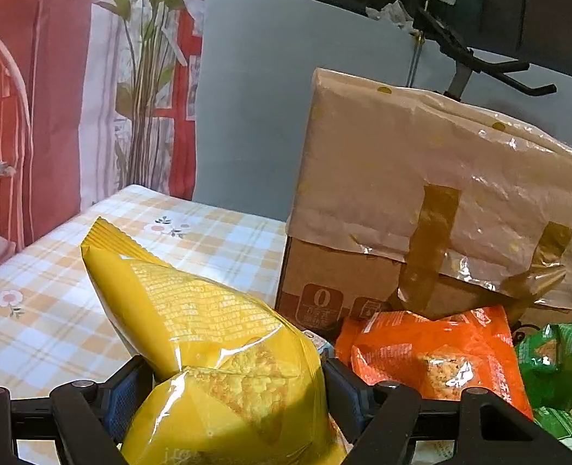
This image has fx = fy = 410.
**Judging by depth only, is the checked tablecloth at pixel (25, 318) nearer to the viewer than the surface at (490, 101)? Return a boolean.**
true

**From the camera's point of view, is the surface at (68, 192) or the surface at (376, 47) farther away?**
the surface at (376, 47)

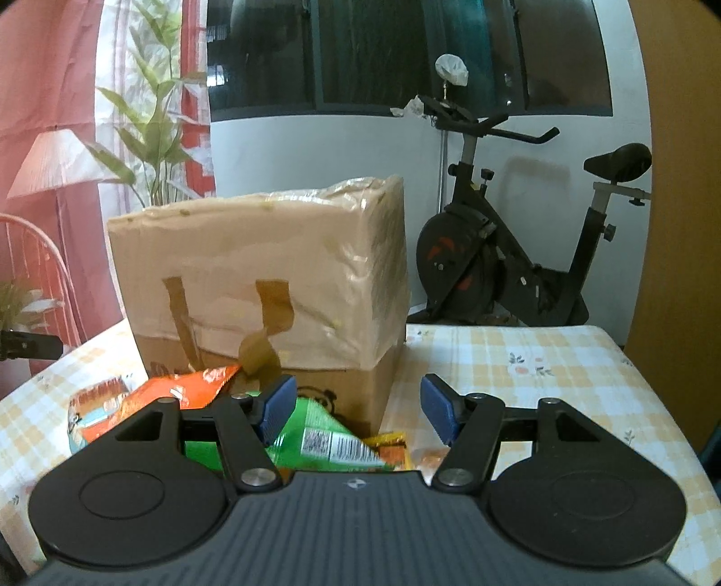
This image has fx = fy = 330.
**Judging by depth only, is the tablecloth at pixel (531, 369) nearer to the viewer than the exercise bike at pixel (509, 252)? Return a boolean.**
true

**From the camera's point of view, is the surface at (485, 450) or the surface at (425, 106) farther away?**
the surface at (425, 106)

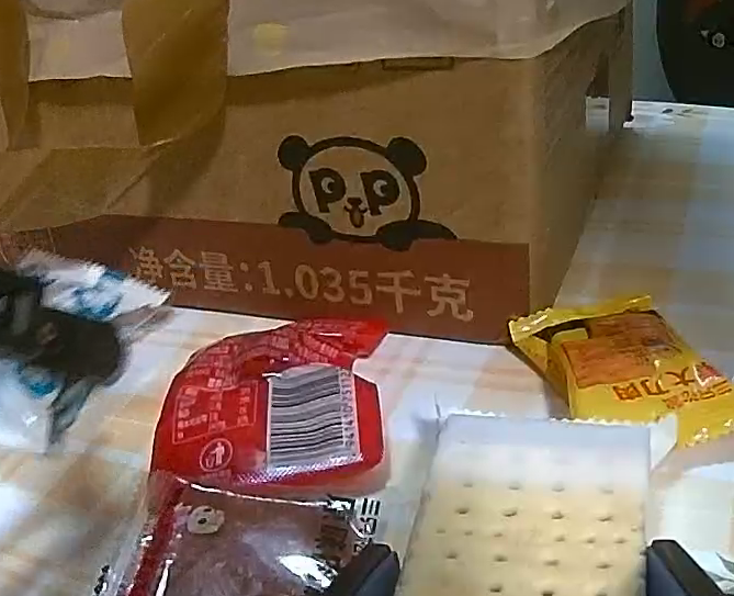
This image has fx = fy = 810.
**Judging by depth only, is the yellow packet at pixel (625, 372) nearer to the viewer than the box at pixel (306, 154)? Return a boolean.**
true

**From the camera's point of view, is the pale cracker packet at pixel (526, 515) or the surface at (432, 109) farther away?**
the surface at (432, 109)

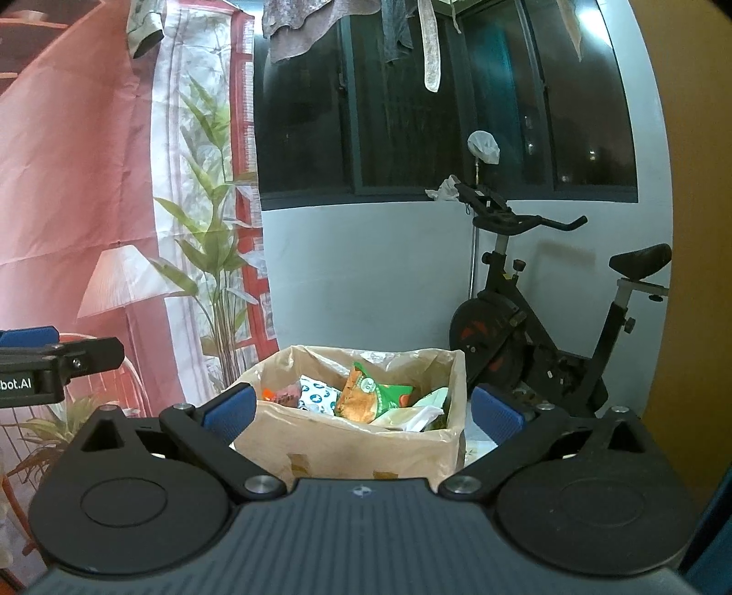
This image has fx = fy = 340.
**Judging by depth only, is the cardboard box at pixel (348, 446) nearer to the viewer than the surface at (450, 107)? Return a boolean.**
true

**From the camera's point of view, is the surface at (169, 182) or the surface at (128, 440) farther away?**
the surface at (169, 182)

